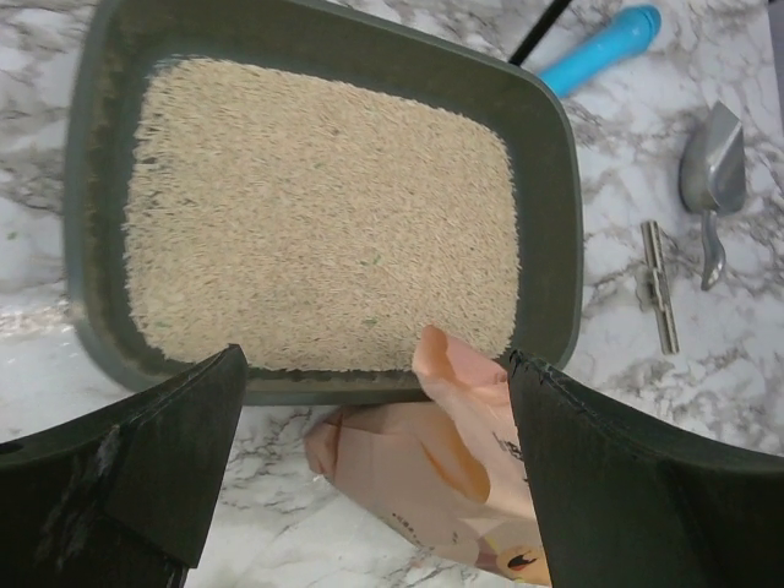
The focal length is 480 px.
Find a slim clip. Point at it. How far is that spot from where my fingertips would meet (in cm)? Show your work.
Where the fingertips would meet: pixel (374, 360), depth: about 14.9 cm
Slim clip: pixel (659, 301), depth: about 50.4 cm
Forward = object depth - fingertip depth = 50.4 - 14.9 = 35.5 cm
Right of the fingertips: about 28.6 cm
Down from the fingertips: about -1.7 cm
Total distance = sqrt(forward^2 + right^2 + down^2) = sqrt(35.5^2 + 28.6^2 + (-1.7)^2) = 45.6 cm
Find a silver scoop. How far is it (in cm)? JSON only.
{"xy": [713, 172], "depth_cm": 53.9}
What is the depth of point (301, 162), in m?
0.353
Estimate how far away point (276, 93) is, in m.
0.350
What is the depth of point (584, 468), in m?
0.091
